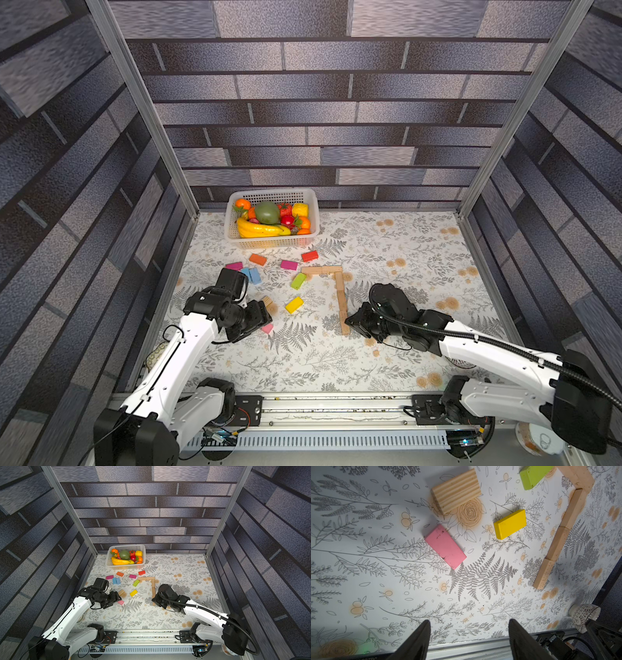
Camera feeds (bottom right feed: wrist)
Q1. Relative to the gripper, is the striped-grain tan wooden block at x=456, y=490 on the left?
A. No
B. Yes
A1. B

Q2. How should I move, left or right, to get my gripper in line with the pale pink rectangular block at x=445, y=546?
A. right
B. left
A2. B

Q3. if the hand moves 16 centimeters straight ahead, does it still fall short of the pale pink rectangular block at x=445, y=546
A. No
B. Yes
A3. A

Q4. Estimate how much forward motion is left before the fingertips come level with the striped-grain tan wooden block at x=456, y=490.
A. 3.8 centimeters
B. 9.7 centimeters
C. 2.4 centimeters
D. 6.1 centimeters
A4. B

